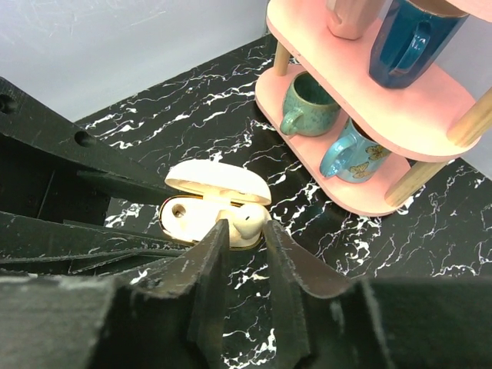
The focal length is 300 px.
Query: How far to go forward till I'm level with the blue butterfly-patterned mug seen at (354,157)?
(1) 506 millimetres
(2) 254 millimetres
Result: 2
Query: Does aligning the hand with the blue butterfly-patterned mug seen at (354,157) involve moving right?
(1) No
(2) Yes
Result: 2
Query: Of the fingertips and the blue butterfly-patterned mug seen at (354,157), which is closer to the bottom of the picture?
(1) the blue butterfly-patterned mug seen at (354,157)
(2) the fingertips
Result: 2
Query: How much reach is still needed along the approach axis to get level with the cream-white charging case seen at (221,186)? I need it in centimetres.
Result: 1.1 centimetres.
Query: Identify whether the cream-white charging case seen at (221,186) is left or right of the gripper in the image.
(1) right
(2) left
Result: 2
